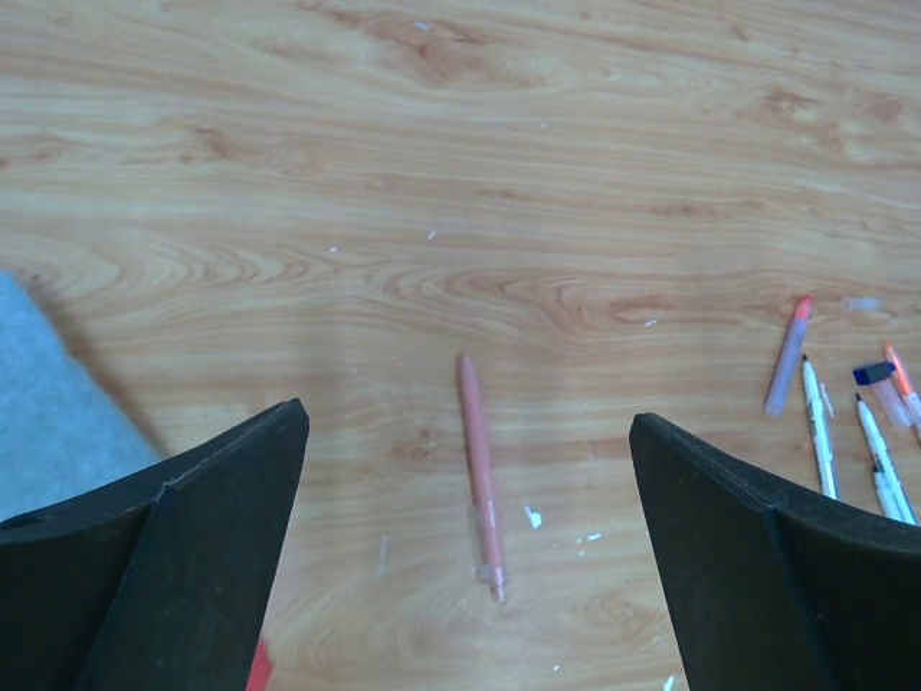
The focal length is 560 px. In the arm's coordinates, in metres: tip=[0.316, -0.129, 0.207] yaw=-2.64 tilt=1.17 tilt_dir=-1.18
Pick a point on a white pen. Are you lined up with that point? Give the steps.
White pen: pixel (810, 382)
Going straight down, the gripper lands at: (385, 469)
Error right in the picture ≈ 0.309 m
Error up in the picture ≈ 0.076 m
Picture right, in the arm's axes = (cos(yaw), sin(yaw)) = (cos(-2.64), sin(-2.64)) = (-0.877, -0.481)
Picture up, in the arm's axes = (-sin(yaw), cos(yaw)) = (0.481, -0.877)
Move = error right * picture right + error up * picture up = 0.309 * (-0.877, -0.481) + 0.076 * (0.481, -0.877) = (-0.234, -0.215) m
Goal = tip + move = (0.316, -0.129) + (-0.234, -0.215) = (0.082, -0.344) m
Length of the move = sqrt((-0.234)^2 + (-0.215)^2) = 0.318 m
Lined up (within 0.02 m)? 0.318 >= 0.02, so no
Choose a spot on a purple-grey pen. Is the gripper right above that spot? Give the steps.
Purple-grey pen: pixel (787, 360)
Going straight down, the gripper lands at: (385, 469)
Error right in the picture ≈ 0.288 m
Error up in the picture ≈ 0.090 m
Picture right, in the arm's axes = (cos(yaw), sin(yaw)) = (cos(-2.64), sin(-2.64)) = (-0.877, -0.481)
Picture up, in the arm's axes = (-sin(yaw), cos(yaw)) = (0.481, -0.877)
Move = error right * picture right + error up * picture up = 0.288 * (-0.877, -0.481) + 0.090 * (0.481, -0.877) = (-0.209, -0.217) m
Goal = tip + move = (0.316, -0.129) + (-0.209, -0.217) = (0.107, -0.346) m
Length of the move = sqrt((-0.209)^2 + (-0.217)^2) = 0.301 m
Lined up (within 0.02 m)? 0.301 >= 0.02, so no
